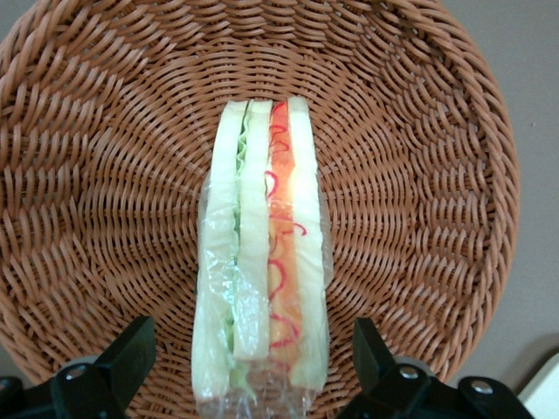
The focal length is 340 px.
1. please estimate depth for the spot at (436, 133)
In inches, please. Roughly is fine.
8 inches
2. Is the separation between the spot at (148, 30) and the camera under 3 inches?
no
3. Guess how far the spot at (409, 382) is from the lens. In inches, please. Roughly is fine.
4 inches
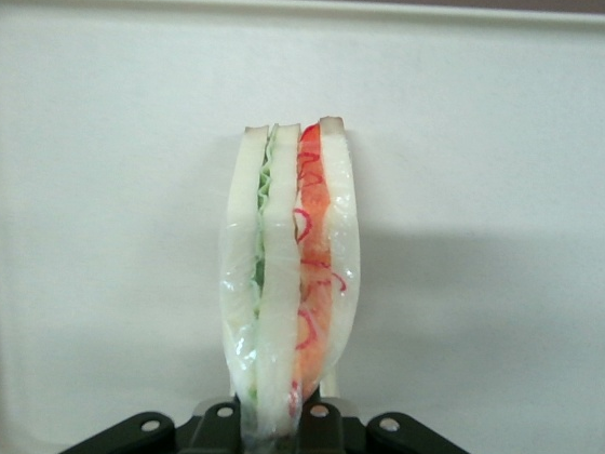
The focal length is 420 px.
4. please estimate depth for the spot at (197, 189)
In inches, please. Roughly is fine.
9 inches
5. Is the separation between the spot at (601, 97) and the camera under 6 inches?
no
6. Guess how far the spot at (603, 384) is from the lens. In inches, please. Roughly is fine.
9 inches
